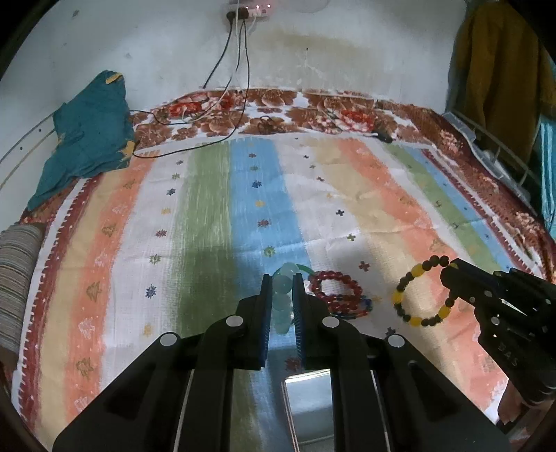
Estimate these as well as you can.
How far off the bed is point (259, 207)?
0.0 centimetres

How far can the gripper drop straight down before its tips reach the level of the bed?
14.9 centimetres

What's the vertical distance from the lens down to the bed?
26.9 centimetres

